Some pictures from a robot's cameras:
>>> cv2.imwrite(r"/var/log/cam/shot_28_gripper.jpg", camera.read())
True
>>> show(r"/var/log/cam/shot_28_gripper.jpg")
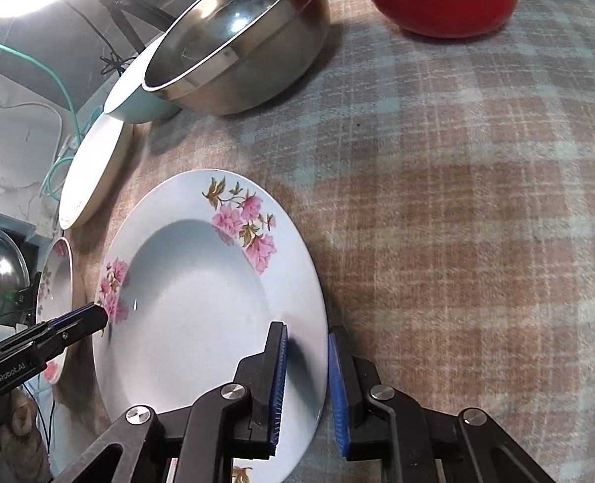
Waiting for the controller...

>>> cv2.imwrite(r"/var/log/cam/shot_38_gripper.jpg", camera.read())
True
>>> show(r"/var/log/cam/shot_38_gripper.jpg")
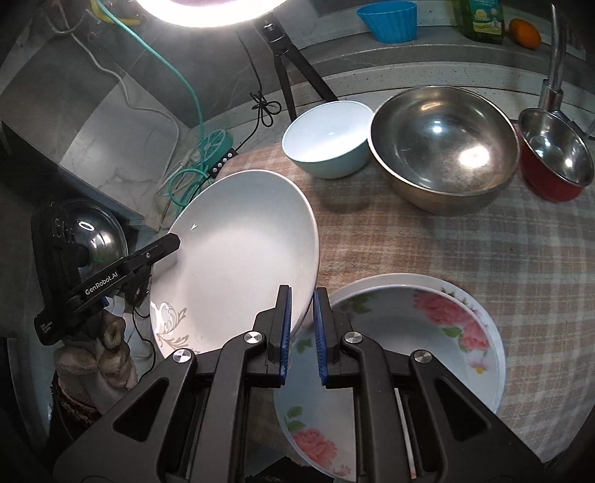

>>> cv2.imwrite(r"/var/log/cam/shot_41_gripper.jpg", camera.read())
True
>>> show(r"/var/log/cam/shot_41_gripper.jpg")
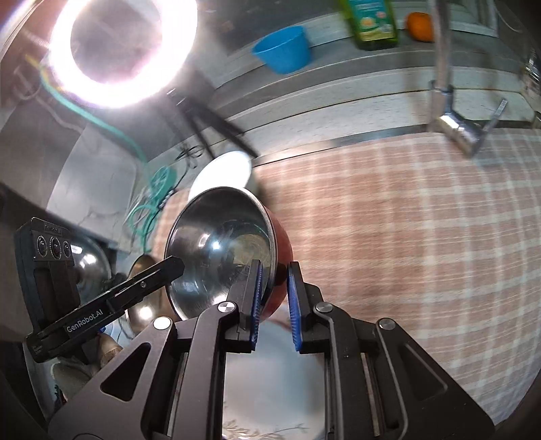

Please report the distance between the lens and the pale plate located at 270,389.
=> Around 186 mm.
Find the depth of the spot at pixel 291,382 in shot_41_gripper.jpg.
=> 179 mm or so.
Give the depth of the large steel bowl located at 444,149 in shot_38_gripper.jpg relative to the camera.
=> It's about 192 mm away.
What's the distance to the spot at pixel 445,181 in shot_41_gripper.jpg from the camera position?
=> Around 182 mm.
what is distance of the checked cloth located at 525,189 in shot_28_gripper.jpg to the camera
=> That's 114 mm.
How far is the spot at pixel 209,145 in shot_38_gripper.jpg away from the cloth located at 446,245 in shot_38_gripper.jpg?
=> Roughly 509 mm.
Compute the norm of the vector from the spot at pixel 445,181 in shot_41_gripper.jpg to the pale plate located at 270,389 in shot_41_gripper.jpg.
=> They're about 326 mm apart.
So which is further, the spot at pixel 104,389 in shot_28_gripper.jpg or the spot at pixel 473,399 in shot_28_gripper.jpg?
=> The spot at pixel 104,389 in shot_28_gripper.jpg is further.
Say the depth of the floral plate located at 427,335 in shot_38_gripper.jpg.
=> I'd say 151 mm.
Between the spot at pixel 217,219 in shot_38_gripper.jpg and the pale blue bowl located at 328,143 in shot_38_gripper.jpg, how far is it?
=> About 135 mm.
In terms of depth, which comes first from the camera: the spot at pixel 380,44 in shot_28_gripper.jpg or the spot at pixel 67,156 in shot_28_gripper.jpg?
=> Going with the spot at pixel 380,44 in shot_28_gripper.jpg.
